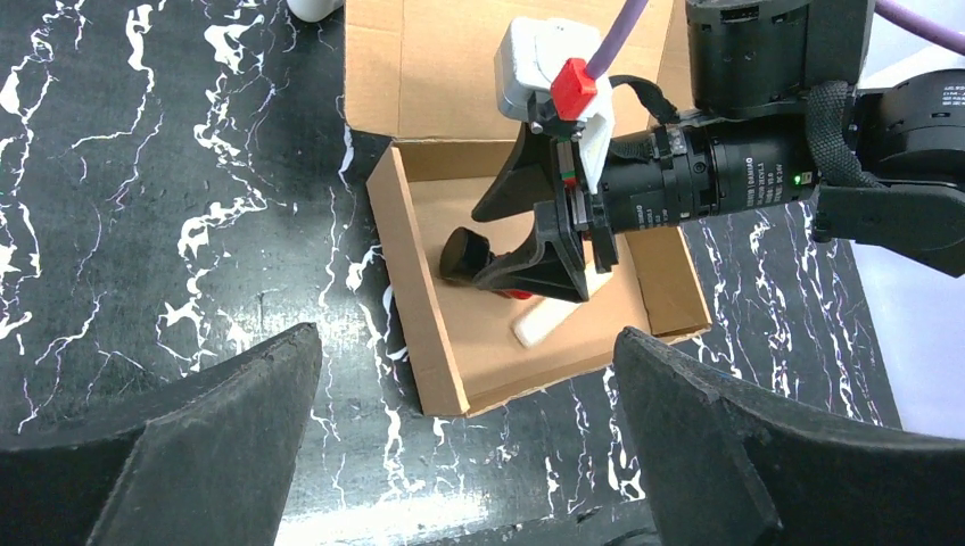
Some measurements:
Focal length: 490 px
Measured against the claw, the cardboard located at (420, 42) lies left.
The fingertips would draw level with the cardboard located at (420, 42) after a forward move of 23.0 cm.
